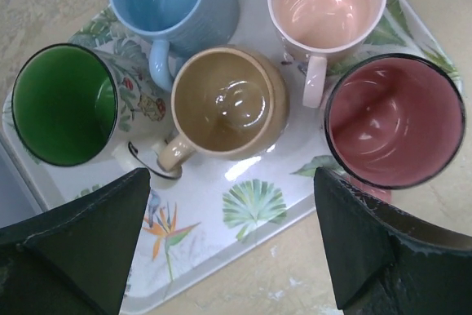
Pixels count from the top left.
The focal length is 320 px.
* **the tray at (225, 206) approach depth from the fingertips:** 8.3 cm
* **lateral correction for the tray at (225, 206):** 1.7 cm left
